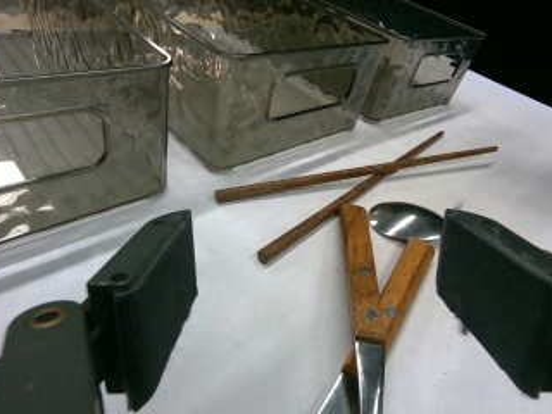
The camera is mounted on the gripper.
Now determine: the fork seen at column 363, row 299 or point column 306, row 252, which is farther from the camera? point column 306, row 252
